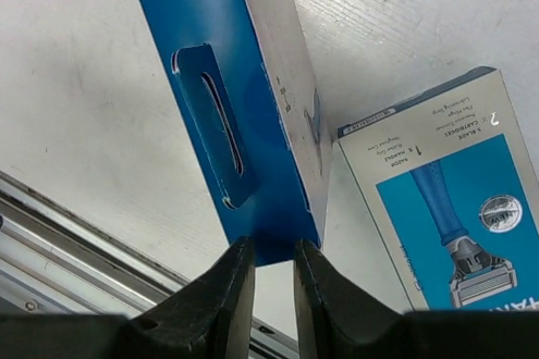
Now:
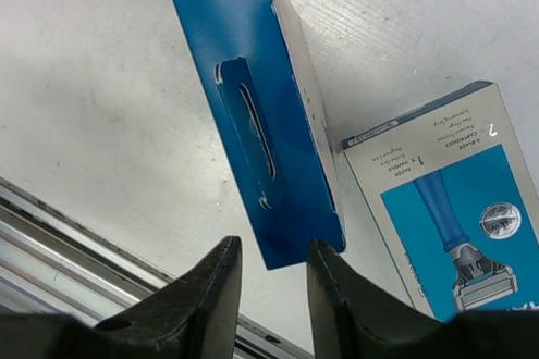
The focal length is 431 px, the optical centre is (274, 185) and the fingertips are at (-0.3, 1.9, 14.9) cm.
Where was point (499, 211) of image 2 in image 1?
[499, 204]
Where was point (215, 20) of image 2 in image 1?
[177, 2]
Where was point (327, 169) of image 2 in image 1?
[302, 164]
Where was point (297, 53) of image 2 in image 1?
[278, 39]
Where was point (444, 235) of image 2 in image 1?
[442, 228]
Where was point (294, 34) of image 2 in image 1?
[275, 17]
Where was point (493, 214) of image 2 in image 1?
[493, 207]
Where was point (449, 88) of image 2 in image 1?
[450, 74]
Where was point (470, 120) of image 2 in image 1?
[471, 108]
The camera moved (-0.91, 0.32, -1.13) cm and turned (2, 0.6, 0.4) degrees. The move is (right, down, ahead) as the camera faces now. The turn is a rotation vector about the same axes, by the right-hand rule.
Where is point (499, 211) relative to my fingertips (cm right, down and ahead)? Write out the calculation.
Same point in image 1: (499, 204)
Lens distortion: small
Without the rotation = (499, 204) rotated by (-2, -0.6, -0.4) degrees = (494, 217)
Parallax in y = 217 - 211 = 6 px, too small to triangulate
Depth: about 30.6 cm
Right of the camera = (x - centre x) * depth / focal length = (499 - 274) * 30.6 / 431 = 16.0 cm
Down from the camera = (y - centre y) * depth / focal length = (211 - 185) * 30.6 / 431 = 1.8 cm
Offset = (right, down, depth) - fingertips = (16.0, 1.8, 30.6) - (-0.3, 1.9, 14.9) = (16.3, -0.1, 15.7) cm
Would the fingertips close on that exact spot? no
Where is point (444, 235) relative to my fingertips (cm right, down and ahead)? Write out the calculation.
Same point in image 1: (442, 228)
Lens distortion: small
Without the rotation = (442, 228) rotated by (-2, -0.6, -0.4) degrees = (438, 242)
Parallax in y = 242 - 235 = 7 px, too small to triangulate
Depth: about 31.6 cm
Right of the camera = (x - centre x) * depth / focal length = (444 - 274) * 31.6 / 431 = 12.5 cm
Down from the camera = (y - centre y) * depth / focal length = (235 - 185) * 31.6 / 431 = 3.7 cm
Offset = (right, down, depth) - fingertips = (12.5, 3.7, 31.6) - (-0.3, 1.9, 14.9) = (12.8, 1.8, 16.7) cm
Would the fingertips close on that exact spot? no
